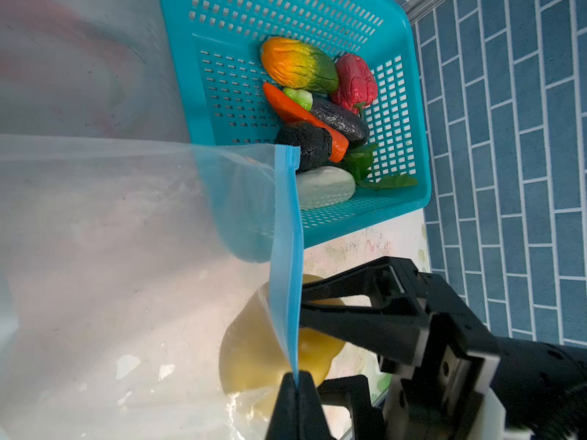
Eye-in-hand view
- estimated 3D distance, the surface at (547, 138) to the surface at (537, 288) (mm): 291
- measured distance the teal basket at (196, 95) to the surface at (491, 129) (mm): 631
- far object the surface at (547, 138) vs the teal basket at (196, 95): surface at (547, 138)
- the surface at (537, 288) depth (from camera) (mm): 524
- spatial distance the surface at (550, 114) to the surface at (411, 331) (mm): 614
- point-to-point distance the surface at (289, 69)–the surface at (193, 234) (mm): 217
